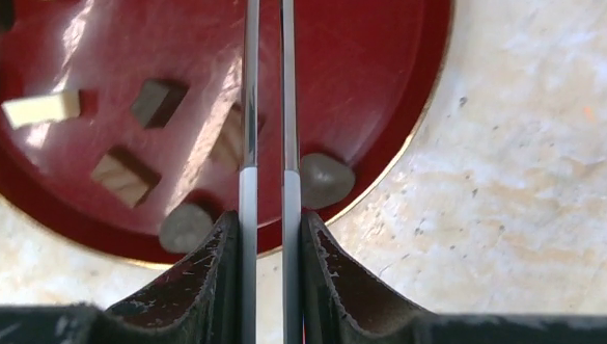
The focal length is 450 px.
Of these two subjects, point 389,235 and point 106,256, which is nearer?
point 106,256

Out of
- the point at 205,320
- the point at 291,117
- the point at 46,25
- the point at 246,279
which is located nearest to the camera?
the point at 205,320

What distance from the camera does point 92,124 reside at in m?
0.268

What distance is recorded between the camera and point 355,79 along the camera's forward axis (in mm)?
262

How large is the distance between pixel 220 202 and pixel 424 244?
0.430 ft

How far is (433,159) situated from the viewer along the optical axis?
0.276m

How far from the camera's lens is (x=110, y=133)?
0.269m

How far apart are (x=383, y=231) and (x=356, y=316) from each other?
221 millimetres

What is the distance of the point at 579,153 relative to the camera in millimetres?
275

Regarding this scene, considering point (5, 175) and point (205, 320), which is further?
point (5, 175)

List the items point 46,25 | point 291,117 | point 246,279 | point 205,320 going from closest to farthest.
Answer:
point 205,320 → point 246,279 → point 291,117 → point 46,25

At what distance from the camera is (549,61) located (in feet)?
0.866

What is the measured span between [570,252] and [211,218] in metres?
0.225

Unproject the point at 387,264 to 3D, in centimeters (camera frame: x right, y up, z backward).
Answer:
(5.3, -5.9, -29.0)

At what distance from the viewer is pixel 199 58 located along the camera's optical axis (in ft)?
0.851

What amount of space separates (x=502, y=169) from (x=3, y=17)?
30.8 cm

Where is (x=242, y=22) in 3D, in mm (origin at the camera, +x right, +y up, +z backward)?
(-35, 86, -255)

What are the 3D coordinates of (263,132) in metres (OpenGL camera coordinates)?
(-0.024, 0.023, -0.265)

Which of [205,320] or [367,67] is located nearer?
[205,320]

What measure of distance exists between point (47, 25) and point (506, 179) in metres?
0.291

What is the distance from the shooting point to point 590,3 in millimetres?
257

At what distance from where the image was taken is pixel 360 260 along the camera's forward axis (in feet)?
0.949

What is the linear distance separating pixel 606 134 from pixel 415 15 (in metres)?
0.136
